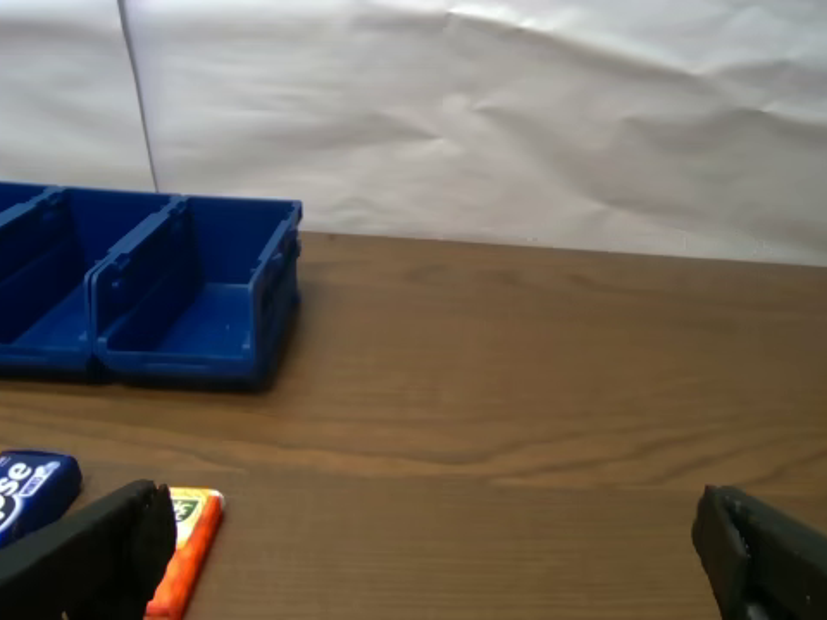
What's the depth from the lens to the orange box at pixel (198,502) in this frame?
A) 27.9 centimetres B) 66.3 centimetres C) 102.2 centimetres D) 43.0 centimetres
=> A
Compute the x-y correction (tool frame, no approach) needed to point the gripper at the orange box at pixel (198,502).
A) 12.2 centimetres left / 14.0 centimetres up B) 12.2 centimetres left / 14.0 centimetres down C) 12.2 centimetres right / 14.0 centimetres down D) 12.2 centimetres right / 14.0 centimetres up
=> B
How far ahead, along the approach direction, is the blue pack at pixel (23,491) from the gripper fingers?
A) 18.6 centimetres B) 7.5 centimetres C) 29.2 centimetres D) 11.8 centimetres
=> D
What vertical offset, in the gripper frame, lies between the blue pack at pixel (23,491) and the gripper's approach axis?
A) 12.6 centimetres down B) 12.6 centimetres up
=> A
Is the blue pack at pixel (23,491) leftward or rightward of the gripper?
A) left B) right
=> A
